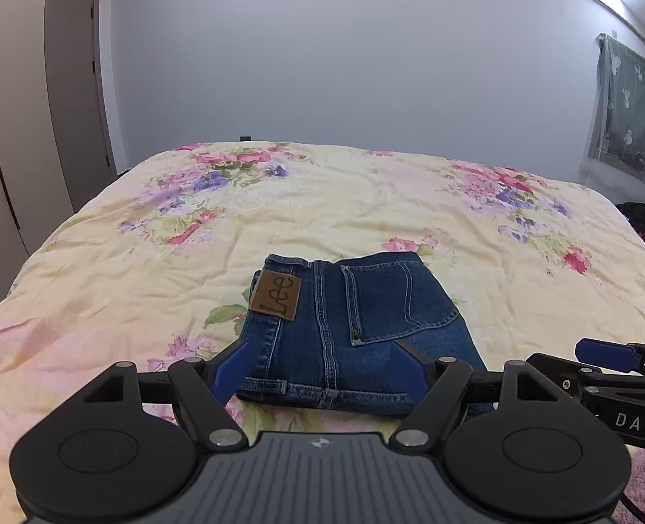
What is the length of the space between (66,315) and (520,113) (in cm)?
236.7

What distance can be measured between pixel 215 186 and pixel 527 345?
0.725 m

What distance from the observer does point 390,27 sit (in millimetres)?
1533

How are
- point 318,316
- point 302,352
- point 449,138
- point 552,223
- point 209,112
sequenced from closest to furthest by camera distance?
point 302,352 → point 318,316 → point 552,223 → point 449,138 → point 209,112

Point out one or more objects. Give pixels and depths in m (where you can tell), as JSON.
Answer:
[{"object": "blue jeans", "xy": [351, 325], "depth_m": 0.357}, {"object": "yellow floral quilt", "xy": [361, 207], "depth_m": 0.655}, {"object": "curtain", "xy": [623, 103]}, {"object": "brown leather label", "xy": [278, 299], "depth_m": 0.365}]

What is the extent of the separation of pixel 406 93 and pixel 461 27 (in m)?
0.616

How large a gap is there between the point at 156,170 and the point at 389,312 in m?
0.784

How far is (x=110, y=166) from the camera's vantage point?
2288 mm

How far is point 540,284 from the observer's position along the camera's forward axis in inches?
18.57

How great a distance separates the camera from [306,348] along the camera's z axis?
0.310m

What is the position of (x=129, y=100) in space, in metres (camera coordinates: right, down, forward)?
(-1.662, -1.416, 2.123)

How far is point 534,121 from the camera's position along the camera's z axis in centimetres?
162.8

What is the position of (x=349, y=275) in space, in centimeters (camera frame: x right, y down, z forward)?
(3.5, 1.8, 41.2)

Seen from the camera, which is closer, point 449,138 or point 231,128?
point 449,138

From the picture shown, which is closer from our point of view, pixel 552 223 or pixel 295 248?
pixel 295 248

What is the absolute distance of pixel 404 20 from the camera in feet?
4.886

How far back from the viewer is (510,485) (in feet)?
0.129

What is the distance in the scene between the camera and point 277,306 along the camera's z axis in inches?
14.05
